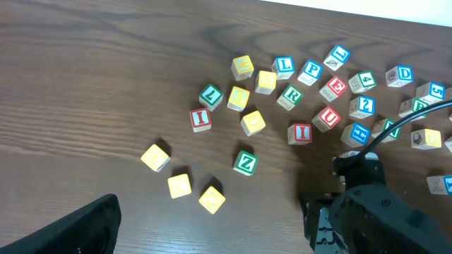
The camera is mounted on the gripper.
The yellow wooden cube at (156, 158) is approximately 3 cm in width.
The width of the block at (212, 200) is 3 cm.
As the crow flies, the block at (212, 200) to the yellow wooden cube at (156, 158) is 11 cm.
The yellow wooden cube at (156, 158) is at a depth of 35 cm.
